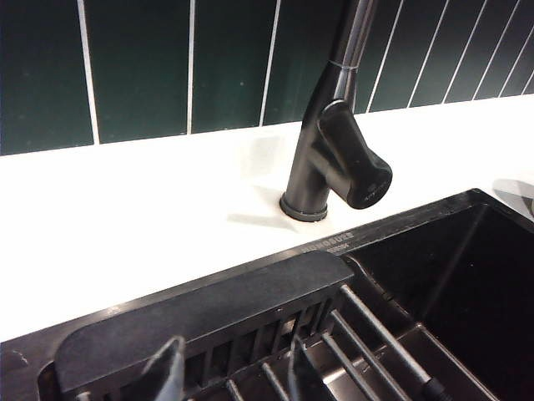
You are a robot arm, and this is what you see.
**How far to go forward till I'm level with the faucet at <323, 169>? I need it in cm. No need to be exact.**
about 22 cm

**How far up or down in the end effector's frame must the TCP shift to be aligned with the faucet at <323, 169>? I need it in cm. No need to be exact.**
down by 5 cm

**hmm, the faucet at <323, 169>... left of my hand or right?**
right

